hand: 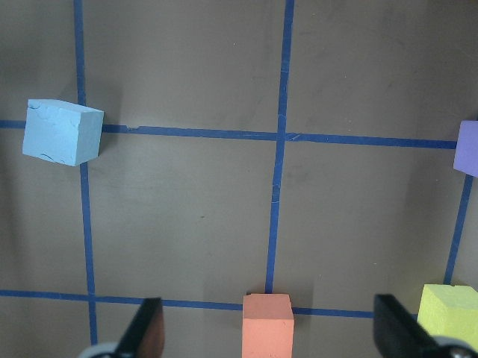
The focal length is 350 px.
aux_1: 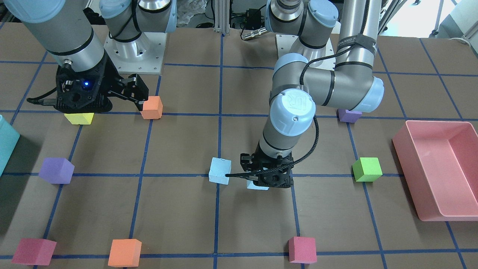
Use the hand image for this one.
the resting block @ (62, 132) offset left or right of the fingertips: Left by 20.6 cm.
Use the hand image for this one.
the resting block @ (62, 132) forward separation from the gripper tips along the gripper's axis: 22.0 cm.
